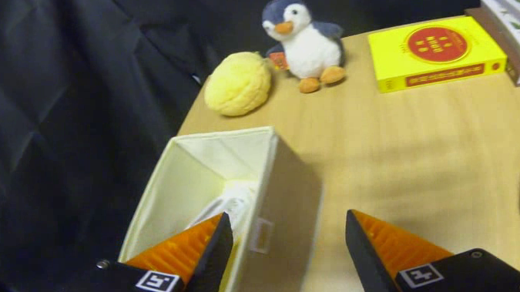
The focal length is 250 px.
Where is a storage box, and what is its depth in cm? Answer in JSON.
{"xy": [242, 162], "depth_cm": 35.9}
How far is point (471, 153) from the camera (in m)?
0.289
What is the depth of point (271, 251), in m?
0.219
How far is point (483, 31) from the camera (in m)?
0.379
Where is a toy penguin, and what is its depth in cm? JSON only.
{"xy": [307, 37], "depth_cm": 48.3}
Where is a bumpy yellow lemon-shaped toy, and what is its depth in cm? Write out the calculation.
Pixel: (239, 83)
Opposite edges: (206, 84), (270, 84)
Apparent span = 270 - 206 = 64 px
Physical span ~ 14.4 cm
Depth = focal length * physical span / apparent span = 250 * 14.4 / 64 = 56.2 cm
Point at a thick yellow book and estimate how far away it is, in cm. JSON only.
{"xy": [441, 51], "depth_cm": 40.3}
